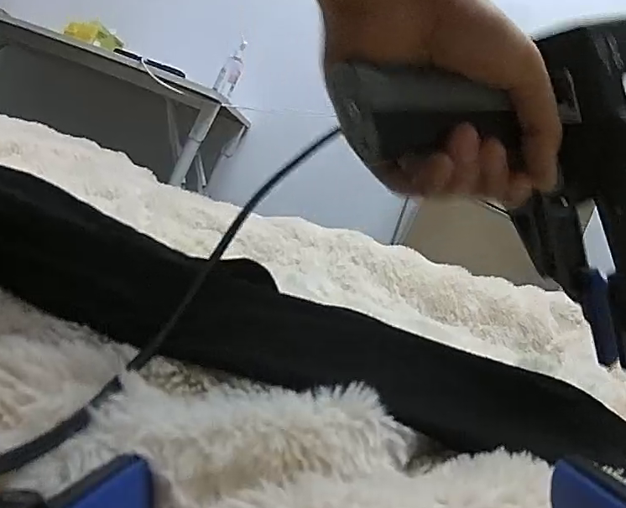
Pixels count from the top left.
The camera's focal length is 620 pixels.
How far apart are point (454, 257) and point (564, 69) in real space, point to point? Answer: Point (454, 257) and point (564, 69) sit about 4 ft from each other.
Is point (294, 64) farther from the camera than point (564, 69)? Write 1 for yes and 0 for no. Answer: 1
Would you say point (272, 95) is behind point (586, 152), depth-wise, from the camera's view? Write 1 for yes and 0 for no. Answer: 1
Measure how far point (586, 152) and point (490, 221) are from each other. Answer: A straight line from point (586, 152) to point (490, 221) would be 4 ft long.
